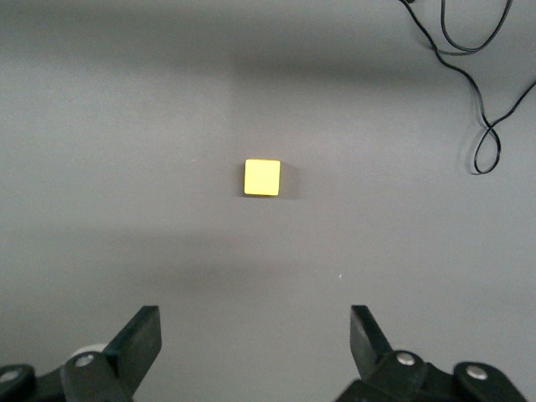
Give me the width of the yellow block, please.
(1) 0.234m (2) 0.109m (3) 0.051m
(3) 0.051m
